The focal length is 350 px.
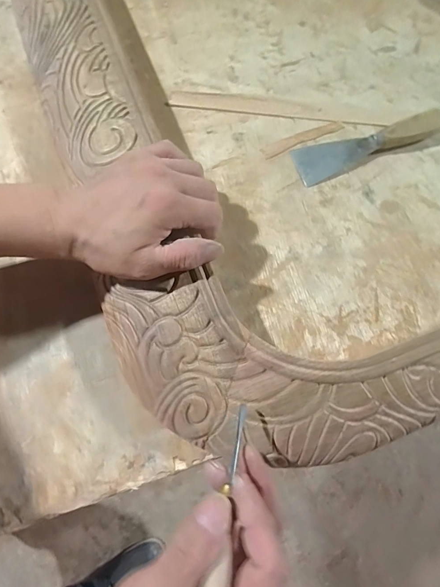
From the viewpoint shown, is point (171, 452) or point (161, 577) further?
point (171, 452)

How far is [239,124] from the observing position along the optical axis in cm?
38.7

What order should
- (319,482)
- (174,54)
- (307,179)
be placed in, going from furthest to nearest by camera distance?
(319,482)
(174,54)
(307,179)

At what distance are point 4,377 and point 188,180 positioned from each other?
0.23m

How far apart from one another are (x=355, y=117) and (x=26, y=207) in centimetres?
34.8

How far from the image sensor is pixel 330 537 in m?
1.01

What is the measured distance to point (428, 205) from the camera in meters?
0.36

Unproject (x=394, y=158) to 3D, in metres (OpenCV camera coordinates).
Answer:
(0.188, -0.145, 0.381)

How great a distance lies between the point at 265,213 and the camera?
352 mm

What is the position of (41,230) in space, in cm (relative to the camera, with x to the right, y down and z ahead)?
(-12.8, -4.5, 25.6)

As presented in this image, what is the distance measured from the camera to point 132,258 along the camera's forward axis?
25.9 cm

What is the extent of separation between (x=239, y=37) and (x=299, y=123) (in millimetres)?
145

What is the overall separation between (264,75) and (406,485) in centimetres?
117.2

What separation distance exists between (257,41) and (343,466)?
3.602ft

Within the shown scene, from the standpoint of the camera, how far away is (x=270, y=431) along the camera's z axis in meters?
0.26

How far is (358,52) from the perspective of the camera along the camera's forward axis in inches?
16.93

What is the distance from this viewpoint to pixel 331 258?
1.111 ft

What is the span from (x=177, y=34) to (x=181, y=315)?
1.172 ft

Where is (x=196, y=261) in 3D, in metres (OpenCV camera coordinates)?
(-0.018, -0.024, 0.274)

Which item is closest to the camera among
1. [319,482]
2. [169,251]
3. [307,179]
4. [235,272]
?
[169,251]

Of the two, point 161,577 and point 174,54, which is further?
point 174,54

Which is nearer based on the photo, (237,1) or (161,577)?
(161,577)

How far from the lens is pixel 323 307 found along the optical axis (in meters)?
0.32
